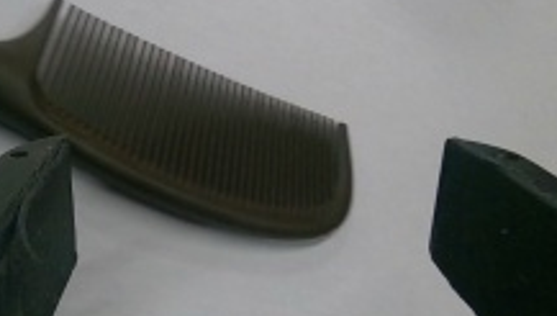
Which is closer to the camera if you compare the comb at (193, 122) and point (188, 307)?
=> point (188, 307)
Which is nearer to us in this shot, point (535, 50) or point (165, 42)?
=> point (165, 42)
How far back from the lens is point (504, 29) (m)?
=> 0.286
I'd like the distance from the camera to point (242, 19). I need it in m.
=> 0.201
